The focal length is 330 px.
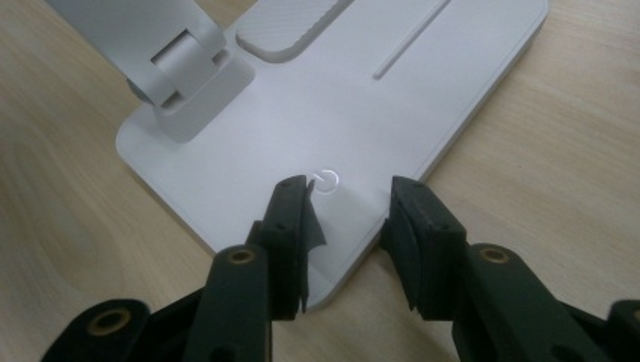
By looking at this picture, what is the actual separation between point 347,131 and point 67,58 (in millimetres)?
220

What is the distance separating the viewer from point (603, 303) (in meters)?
0.100

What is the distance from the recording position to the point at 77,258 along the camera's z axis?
149mm

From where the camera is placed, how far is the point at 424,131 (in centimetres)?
13.1

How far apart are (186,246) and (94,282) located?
4.4cm

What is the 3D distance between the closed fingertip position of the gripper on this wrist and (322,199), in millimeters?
8

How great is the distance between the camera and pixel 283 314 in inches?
2.98

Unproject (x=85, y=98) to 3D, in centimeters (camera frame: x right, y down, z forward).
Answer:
(-14.4, -5.1, 20.1)

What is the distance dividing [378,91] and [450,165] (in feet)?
0.141

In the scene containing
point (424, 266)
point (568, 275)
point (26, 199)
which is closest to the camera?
point (424, 266)

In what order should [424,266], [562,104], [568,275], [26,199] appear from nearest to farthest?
1. [424,266]
2. [568,275]
3. [562,104]
4. [26,199]

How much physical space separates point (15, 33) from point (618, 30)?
38.7 cm

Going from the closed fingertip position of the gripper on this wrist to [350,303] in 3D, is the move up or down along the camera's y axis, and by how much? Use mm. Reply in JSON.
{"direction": "down", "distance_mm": 37}

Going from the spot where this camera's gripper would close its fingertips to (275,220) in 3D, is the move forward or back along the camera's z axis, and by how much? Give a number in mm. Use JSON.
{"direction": "back", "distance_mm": 36}

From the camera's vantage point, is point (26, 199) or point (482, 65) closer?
point (482, 65)

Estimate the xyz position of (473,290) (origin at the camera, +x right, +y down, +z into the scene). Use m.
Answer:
(0.030, 0.021, 0.063)

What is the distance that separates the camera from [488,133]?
5.21 inches

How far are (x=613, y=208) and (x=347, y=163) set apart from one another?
0.091m

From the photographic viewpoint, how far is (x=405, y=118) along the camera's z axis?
127mm

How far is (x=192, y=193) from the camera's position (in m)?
0.142

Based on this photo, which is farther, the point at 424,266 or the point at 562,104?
the point at 562,104

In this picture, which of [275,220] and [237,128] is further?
[237,128]

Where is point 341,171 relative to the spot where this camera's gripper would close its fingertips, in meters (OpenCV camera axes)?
(-0.001, -0.010, 0.008)

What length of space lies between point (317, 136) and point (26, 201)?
0.533 feet

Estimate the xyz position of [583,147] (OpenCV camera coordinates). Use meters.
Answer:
(0.099, -0.013, 0.122)

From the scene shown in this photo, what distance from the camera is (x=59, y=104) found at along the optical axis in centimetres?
20.4

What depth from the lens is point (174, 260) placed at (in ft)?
0.451
